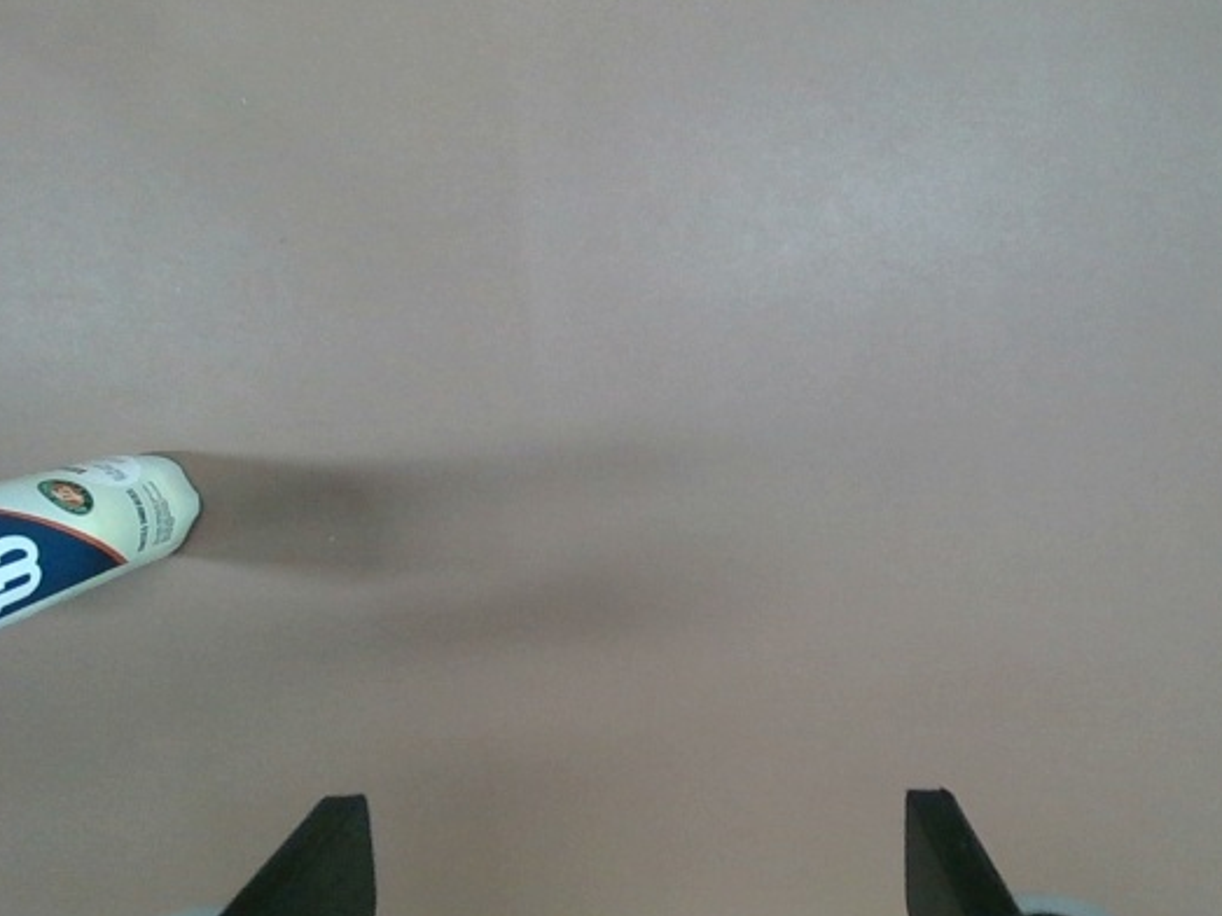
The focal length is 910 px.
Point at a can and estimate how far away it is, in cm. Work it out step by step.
Pixel: (36, 538)
Opposite edges: (32, 476), (80, 590)
Size in pixels = √((80 - 32)² + (590 - 476)²) = 124 px
Real size ≈ 6.8 cm
Depth = focal length × real size / size in pixels = 910 × 6.8 / 124 = 49.9 cm
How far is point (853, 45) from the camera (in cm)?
56.4
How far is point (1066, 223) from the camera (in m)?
0.584
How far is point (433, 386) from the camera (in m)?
0.604
